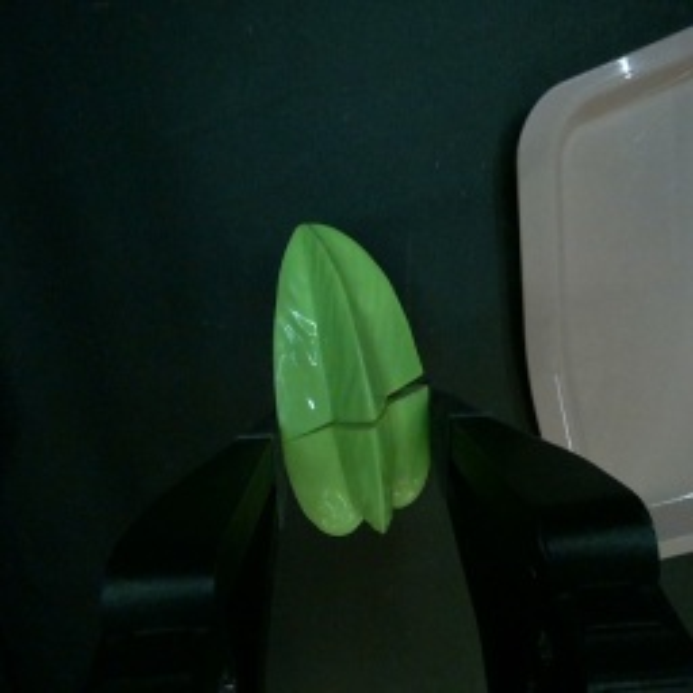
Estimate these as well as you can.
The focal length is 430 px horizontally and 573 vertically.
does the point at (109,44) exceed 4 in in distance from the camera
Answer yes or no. yes
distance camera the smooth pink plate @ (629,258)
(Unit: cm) 15.6 cm
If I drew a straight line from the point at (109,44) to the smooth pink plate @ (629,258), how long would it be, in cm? 20.4 cm
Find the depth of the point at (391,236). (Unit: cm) 16.1 cm
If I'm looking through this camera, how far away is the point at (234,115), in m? 0.159 m
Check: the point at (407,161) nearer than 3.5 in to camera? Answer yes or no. no
